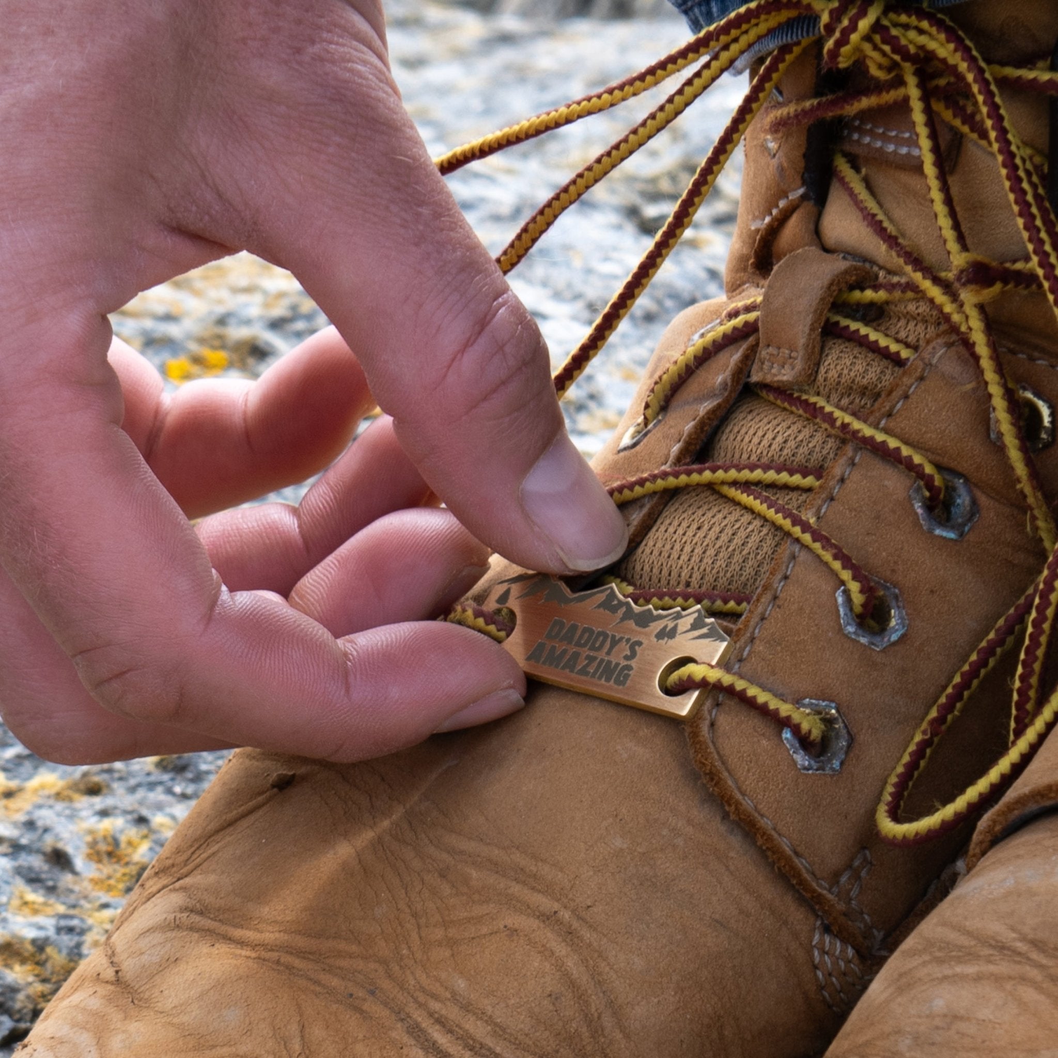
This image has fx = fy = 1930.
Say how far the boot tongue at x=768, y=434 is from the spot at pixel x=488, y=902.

Around 88 millimetres.

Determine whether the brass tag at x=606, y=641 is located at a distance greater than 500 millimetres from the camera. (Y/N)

N

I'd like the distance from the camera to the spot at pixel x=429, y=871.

278 millimetres.

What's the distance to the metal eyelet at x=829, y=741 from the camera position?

Looks like 277 millimetres.

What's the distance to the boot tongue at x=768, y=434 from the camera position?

307 millimetres, roughly.

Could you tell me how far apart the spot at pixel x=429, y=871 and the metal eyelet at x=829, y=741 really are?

Roughly 61 millimetres.

